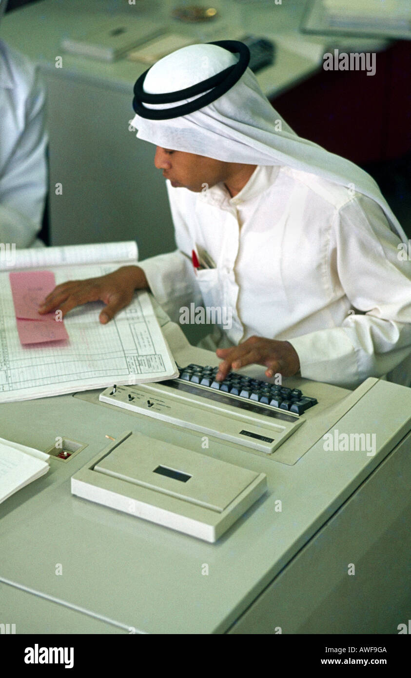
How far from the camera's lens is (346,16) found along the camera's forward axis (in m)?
3.04

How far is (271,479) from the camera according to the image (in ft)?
3.64

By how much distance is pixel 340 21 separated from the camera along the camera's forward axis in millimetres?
3045

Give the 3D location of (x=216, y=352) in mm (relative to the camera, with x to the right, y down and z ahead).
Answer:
(20, 25, 1408)

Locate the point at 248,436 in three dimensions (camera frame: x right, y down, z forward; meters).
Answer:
(0.06, 0.15, 1.20)

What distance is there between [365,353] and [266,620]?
66cm

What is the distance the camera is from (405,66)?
3.48m

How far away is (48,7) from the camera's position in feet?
10.3

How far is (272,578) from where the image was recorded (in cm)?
96

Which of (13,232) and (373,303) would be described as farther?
(13,232)

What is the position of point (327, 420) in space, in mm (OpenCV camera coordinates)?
(192, 128, 1249)

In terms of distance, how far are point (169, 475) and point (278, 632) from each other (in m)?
0.25

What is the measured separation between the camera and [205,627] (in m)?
0.88

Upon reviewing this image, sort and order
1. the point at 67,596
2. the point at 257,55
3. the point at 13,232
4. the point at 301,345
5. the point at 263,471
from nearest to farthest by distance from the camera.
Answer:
the point at 67,596
the point at 263,471
the point at 301,345
the point at 13,232
the point at 257,55

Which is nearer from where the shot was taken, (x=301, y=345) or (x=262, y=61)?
(x=301, y=345)

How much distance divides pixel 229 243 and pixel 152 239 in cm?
109

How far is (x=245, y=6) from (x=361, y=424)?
2.54 m

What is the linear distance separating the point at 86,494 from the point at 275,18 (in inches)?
102

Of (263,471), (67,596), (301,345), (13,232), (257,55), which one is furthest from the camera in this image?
(257,55)

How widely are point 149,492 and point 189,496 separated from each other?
0.05m

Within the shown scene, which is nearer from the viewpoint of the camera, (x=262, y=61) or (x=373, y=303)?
(x=373, y=303)

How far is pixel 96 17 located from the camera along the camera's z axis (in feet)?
9.82

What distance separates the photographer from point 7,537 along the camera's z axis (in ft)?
3.33
